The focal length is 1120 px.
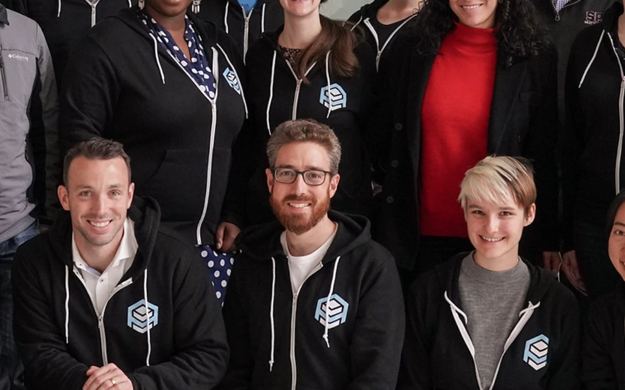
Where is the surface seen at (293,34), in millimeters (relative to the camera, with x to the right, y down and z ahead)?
(-58, -469, 3303)

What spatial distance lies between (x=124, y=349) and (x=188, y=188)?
492 millimetres

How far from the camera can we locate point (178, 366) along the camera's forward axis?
9.48 ft

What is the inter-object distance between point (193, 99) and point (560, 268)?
122cm

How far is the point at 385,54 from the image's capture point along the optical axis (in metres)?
3.44

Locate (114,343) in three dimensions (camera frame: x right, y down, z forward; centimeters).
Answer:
(-52, 39, 293)

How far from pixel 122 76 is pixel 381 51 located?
2.88 ft

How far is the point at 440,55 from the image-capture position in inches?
129

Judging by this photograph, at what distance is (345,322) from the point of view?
2.91 meters

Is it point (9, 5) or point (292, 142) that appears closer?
point (292, 142)

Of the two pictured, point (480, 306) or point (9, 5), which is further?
point (9, 5)

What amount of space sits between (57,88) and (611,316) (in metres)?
1.70

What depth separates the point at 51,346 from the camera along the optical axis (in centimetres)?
290

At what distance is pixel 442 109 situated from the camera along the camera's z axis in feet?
10.6

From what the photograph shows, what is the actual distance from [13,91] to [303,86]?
2.72 feet

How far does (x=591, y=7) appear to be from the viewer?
142 inches

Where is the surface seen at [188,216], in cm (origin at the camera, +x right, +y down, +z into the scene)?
(-35, 6, 316)

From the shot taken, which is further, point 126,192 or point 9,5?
point 9,5

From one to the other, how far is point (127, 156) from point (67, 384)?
65cm

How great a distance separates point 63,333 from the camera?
2927mm

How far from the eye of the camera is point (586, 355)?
289cm
